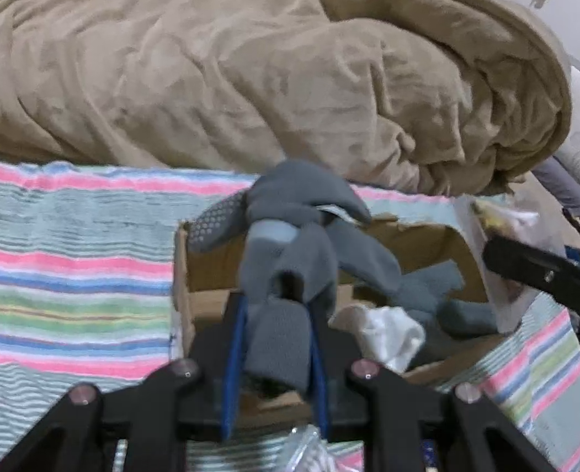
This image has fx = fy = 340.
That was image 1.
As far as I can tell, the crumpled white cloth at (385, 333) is 0.171m from the camera.
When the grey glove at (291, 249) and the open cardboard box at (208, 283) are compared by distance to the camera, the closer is the grey glove.
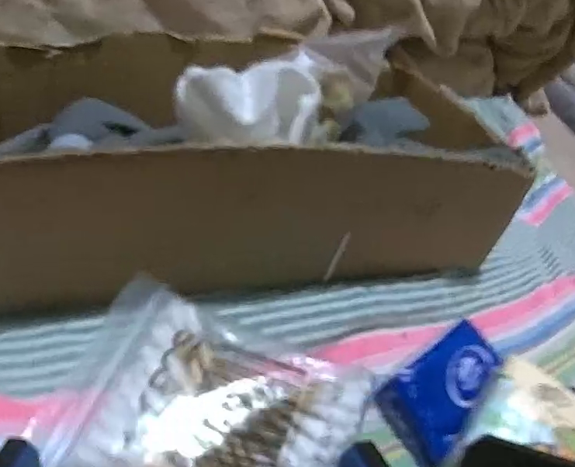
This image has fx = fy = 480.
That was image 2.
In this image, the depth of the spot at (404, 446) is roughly 0.157m.
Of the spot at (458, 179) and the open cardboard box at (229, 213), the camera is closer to the open cardboard box at (229, 213).
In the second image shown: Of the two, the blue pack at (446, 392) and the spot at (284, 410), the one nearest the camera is the spot at (284, 410).
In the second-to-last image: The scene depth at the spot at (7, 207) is 0.214m.
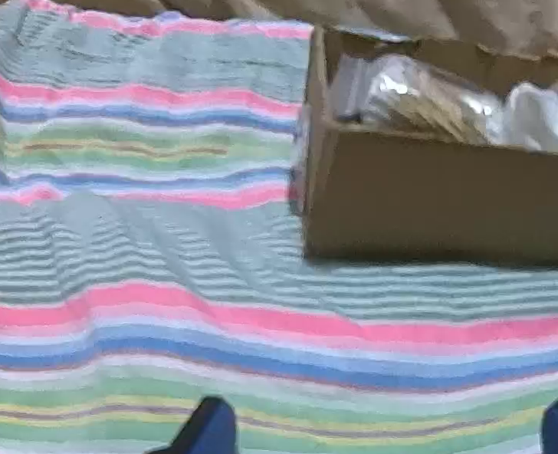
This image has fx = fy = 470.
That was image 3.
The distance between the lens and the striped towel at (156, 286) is 0.173m.
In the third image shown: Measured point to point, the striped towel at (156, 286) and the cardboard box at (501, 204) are 0.141m apart.
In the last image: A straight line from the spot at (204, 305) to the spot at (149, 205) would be 0.075m long.
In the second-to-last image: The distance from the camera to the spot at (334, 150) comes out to 0.153m.
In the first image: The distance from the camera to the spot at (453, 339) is 0.244m.
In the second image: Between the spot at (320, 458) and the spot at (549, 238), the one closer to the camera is the spot at (320, 458).
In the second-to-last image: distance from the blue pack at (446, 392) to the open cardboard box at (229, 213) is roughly 0.101m
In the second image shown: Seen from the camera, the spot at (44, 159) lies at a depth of 0.113m.
